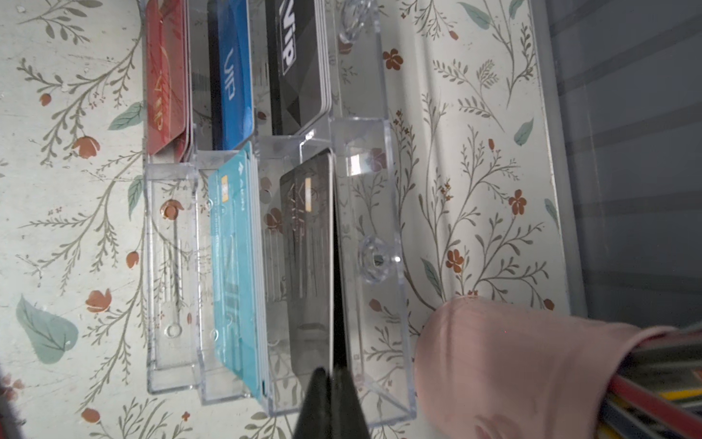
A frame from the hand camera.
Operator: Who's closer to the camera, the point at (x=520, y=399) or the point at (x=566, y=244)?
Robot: The point at (x=520, y=399)
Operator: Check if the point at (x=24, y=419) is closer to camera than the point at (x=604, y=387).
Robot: Nope
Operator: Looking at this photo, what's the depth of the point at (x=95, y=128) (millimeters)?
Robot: 169 millimetres
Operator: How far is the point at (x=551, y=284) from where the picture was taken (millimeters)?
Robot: 276 millimetres
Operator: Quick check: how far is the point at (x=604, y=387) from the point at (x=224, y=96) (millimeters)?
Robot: 188 millimetres
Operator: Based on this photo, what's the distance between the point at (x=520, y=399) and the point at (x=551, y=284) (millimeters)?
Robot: 155 millimetres
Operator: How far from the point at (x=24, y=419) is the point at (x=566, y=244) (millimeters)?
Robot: 381 millimetres
